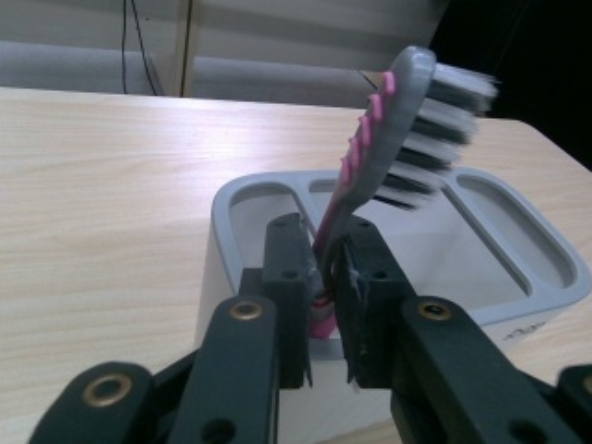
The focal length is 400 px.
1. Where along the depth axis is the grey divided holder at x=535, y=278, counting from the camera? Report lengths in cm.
15.7
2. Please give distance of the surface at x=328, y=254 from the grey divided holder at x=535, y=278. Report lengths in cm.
10.5
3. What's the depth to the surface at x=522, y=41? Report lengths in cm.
127.5
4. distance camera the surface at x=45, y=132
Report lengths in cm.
30.6
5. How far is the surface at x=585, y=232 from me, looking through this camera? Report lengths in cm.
42.7
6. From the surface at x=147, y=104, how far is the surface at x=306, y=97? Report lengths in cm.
155.3
